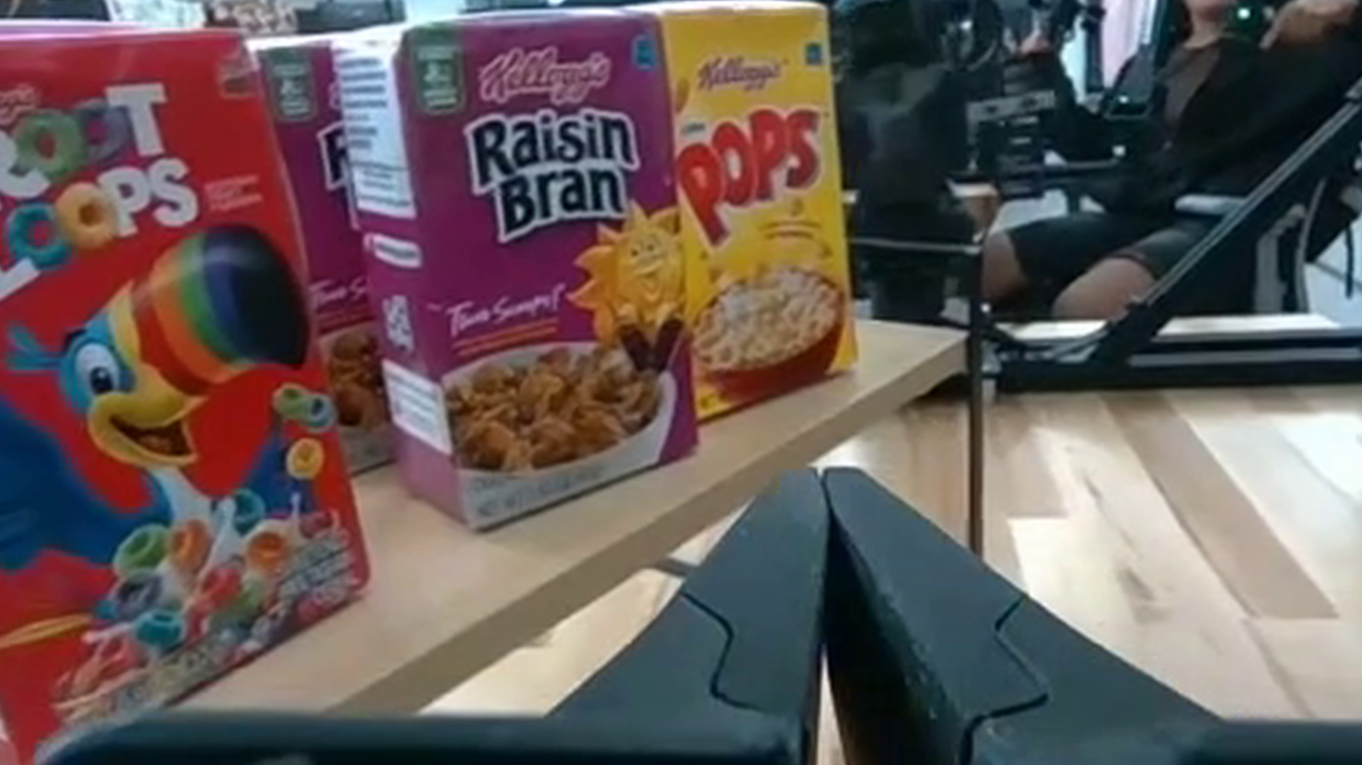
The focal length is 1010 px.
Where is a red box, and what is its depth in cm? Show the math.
Pixel: (79, 365)
Endpoints: (7, 27), (188, 690)
Size in pixels = sqrt((188 - 7)^2 + (690 - 27)^2) = 687 px
Physical size: about 12.1 cm
Distance from the camera = focal length * physical size / size in pixels = 1010 * 12.1 / 687 = 17.8 cm
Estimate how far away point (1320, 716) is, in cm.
39.0
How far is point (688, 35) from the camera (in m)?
0.295
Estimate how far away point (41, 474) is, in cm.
16.9
